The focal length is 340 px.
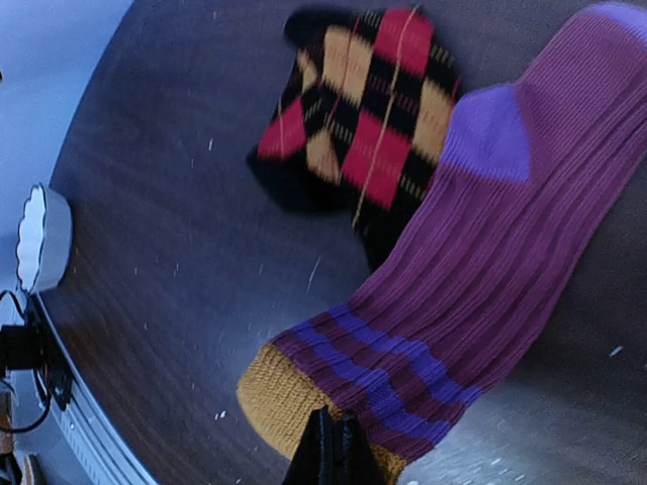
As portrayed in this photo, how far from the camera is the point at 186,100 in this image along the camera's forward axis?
0.864 feet

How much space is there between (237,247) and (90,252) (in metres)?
0.220

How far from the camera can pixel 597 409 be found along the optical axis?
11.3 centimetres

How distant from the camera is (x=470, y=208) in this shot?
0.469 ft

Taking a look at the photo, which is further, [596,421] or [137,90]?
[137,90]

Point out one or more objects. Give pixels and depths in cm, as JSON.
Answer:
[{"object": "purple sock", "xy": [485, 253], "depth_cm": 13.9}]

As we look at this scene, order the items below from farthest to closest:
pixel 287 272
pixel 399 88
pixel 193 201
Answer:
pixel 193 201
pixel 287 272
pixel 399 88

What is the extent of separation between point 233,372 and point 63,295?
304 millimetres

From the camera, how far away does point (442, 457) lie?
143 mm

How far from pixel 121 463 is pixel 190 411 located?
153 mm

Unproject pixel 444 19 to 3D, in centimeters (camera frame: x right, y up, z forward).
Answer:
(7.1, 13.5, 17.2)

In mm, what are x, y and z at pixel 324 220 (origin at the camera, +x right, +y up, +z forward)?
(-3, 11, 189)

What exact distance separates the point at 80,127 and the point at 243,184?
35.8cm

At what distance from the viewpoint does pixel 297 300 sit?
19.0 centimetres

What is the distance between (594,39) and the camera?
122mm

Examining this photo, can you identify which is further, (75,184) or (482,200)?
(75,184)

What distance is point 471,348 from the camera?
0.129m

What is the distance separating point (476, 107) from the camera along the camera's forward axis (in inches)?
5.69
